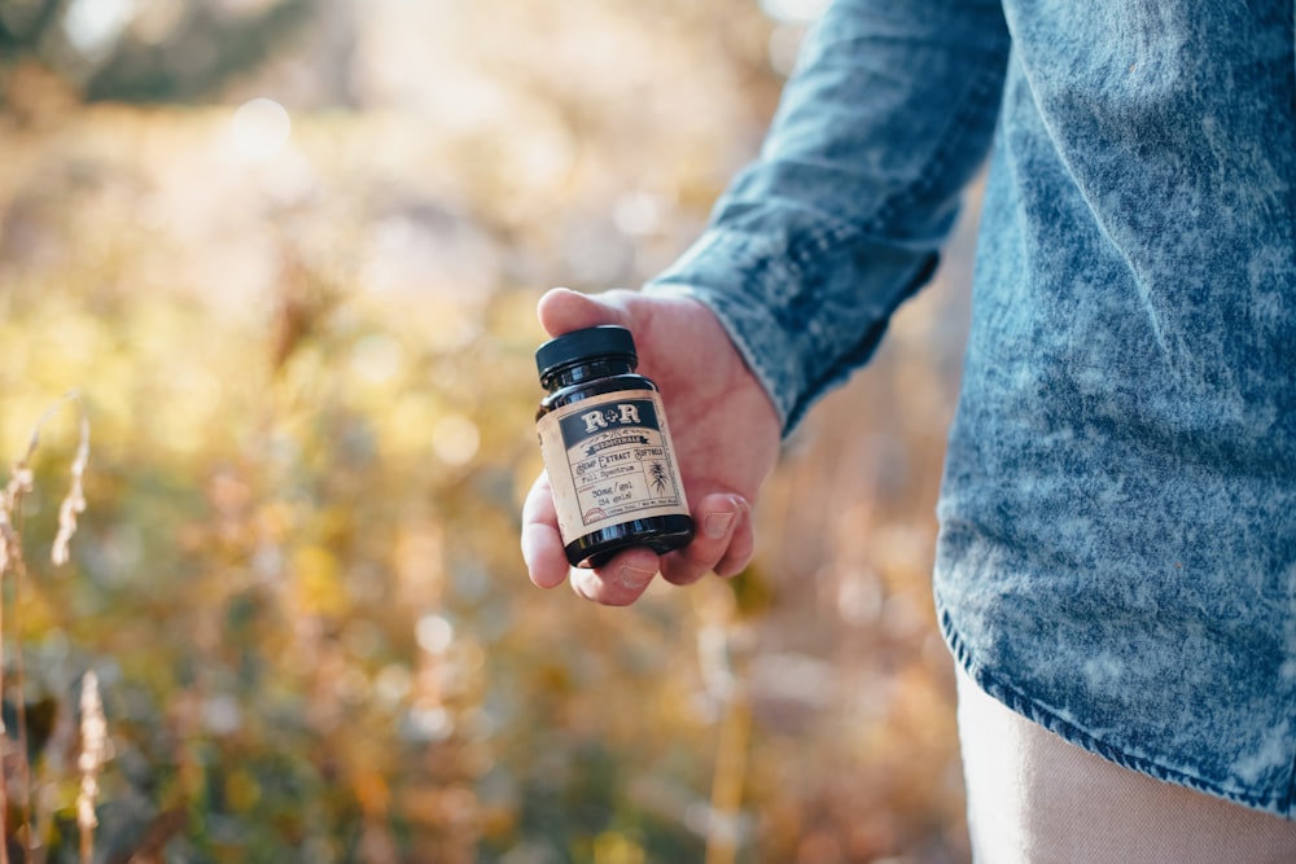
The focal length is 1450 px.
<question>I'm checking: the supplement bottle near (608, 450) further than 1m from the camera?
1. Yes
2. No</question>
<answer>2</answer>
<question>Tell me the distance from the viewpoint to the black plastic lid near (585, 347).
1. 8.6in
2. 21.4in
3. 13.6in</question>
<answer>2</answer>
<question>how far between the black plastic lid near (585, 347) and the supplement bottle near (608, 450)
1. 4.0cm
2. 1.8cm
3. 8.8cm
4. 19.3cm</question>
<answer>1</answer>
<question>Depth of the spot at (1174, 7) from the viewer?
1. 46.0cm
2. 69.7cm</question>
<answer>1</answer>
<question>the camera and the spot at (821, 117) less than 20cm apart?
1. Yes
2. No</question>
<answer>2</answer>
